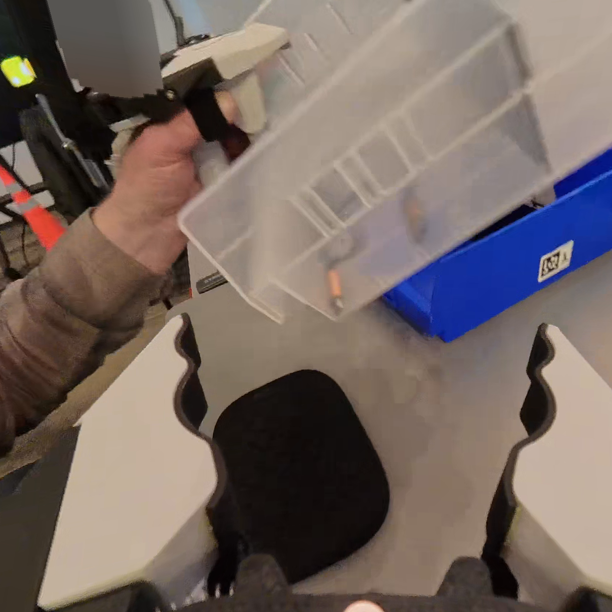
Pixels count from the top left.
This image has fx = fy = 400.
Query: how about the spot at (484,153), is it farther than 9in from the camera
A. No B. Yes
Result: A
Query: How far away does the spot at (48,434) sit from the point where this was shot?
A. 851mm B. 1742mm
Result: B
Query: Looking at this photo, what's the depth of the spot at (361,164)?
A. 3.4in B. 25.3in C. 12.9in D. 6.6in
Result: D
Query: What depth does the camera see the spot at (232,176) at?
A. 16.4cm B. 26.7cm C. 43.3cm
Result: A
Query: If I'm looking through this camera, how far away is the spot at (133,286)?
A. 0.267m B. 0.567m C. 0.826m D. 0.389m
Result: D
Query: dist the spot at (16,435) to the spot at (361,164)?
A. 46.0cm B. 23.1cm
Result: A
